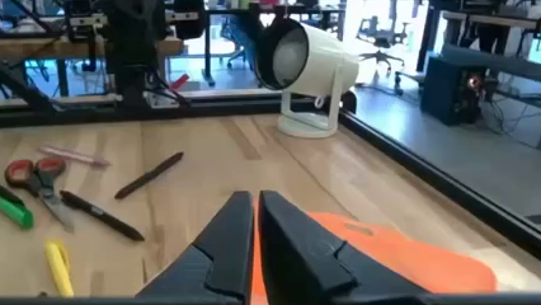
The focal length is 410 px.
Range to the point at 12,47 in cm? Return JSON.
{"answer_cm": 125}
Could you estimate how far the point at 504,76 is from the camera in cm? Return JSON.
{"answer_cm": 348}
What's the camera depth reading for the point at 17,102 in cm? Return JSON.
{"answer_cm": 66}
In this picture, how far from the camera is the point at 483,17 in cm? Return JSON.
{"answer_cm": 271}
